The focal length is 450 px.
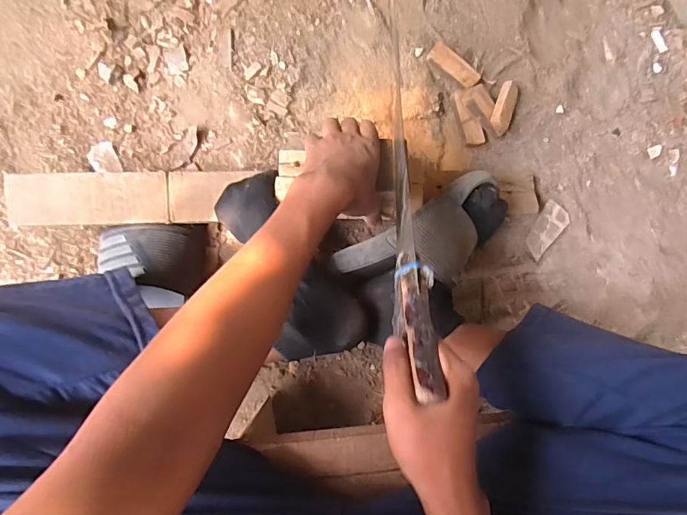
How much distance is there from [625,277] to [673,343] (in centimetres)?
12.9

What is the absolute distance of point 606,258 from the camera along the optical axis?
0.607 m

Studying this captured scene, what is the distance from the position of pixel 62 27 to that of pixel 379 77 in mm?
368

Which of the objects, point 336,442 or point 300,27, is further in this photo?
point 300,27

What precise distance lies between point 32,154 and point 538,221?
25.31 inches

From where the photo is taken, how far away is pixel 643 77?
0.610 m

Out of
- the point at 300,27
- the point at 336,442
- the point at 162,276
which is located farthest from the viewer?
the point at 300,27

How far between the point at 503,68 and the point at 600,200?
0.225 meters

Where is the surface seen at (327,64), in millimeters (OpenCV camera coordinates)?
(-14, -231, 581)

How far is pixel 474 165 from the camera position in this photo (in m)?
0.600

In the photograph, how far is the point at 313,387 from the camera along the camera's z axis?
1.865 feet

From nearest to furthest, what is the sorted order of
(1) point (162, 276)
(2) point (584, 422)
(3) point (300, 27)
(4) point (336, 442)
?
1. (2) point (584, 422)
2. (4) point (336, 442)
3. (1) point (162, 276)
4. (3) point (300, 27)

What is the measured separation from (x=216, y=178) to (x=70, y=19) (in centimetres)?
25.0

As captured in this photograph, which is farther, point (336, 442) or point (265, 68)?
point (265, 68)

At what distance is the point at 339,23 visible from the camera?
588mm

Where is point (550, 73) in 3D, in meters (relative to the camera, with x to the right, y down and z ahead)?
(0.282, -0.244, 0.600)

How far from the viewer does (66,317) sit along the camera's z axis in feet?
1.243

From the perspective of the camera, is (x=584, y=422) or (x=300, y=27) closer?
(x=584, y=422)

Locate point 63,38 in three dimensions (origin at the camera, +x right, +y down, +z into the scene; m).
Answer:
(-0.316, -0.248, 0.593)

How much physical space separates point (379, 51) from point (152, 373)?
0.492 meters

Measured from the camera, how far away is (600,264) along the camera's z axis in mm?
607

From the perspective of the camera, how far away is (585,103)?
0.597 metres

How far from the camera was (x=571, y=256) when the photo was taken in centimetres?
60.1
